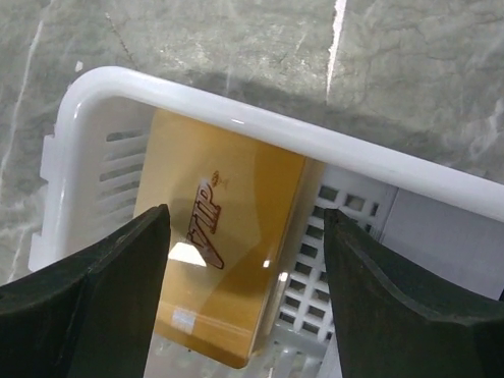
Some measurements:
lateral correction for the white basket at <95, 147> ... left
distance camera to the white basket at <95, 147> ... 145 mm
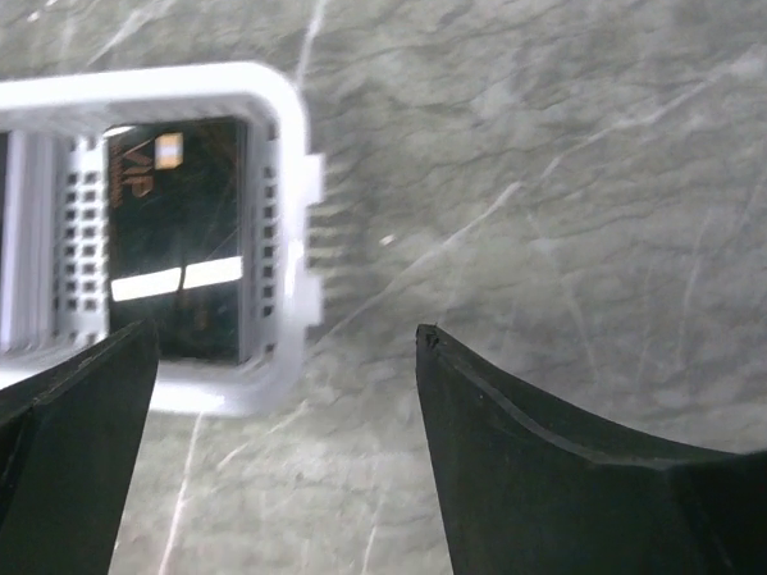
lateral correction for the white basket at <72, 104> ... left
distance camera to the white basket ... 192 mm
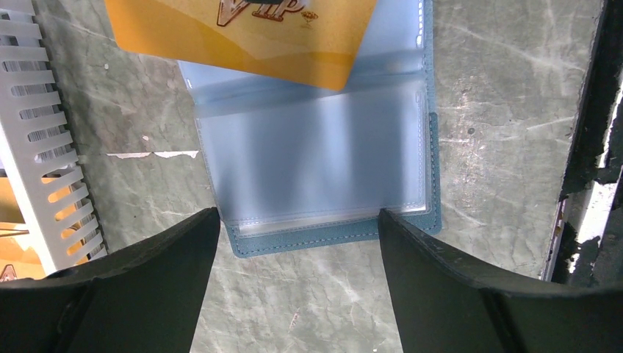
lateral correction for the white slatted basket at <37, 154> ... left
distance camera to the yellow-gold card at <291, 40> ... 111 mm
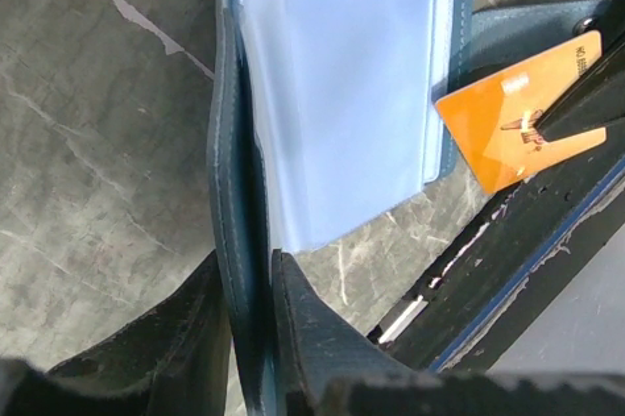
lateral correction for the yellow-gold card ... right
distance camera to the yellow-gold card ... 204 mm
